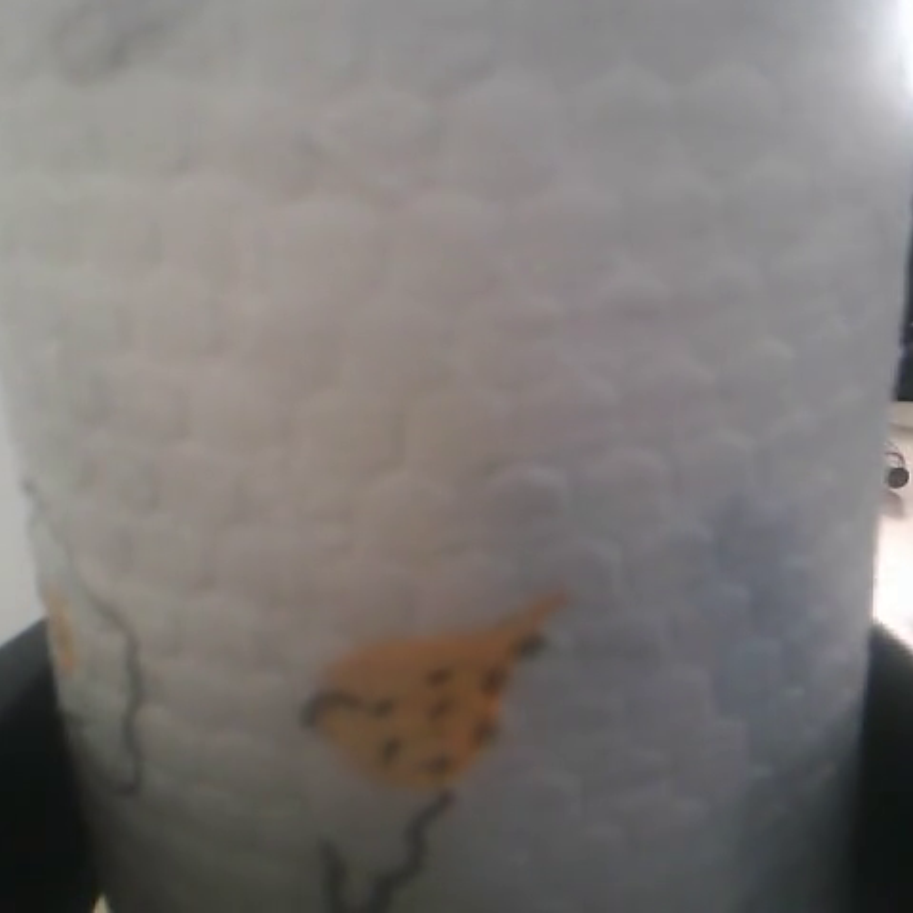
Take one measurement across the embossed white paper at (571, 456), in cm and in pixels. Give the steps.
Physical size ≈ 6.5 cm
Edge pixels: (19, 456), (881, 456)
Size in pixels = 881 - 19 = 862 px
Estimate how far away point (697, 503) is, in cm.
6.3
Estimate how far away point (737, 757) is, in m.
0.07
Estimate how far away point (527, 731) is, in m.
0.06
